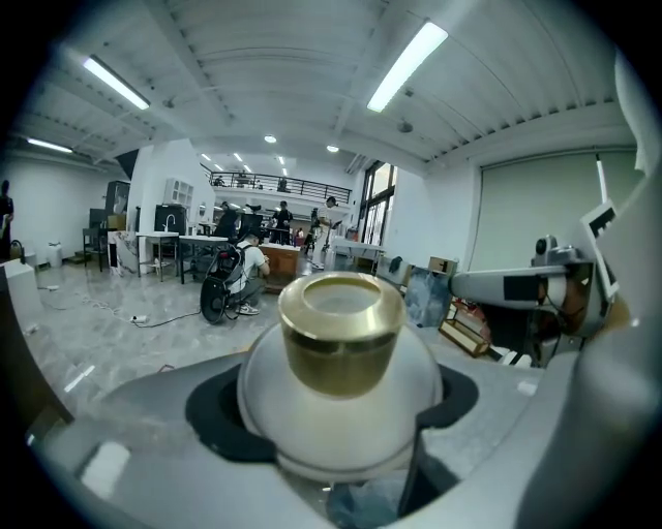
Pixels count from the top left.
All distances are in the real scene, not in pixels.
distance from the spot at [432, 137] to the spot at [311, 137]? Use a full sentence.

The distance from the spot at [432, 137] to the spot at [311, 137] is 1.87 metres.

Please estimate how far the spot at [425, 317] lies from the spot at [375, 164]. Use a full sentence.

The straight-line distance between the spot at [425, 317] and the spot at [375, 164] is 5.70 metres.

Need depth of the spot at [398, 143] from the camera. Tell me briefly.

The spot at [398, 143] sits 2.07 metres from the camera.

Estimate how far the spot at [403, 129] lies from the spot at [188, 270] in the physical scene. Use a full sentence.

The real-world distance between the spot at [188, 270] and the spot at [403, 129] is approximately 3.63 metres.

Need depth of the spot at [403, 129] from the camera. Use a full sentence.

The picture puts the spot at [403, 129] at a depth of 1.38 metres.

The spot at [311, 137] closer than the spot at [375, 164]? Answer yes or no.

Yes.

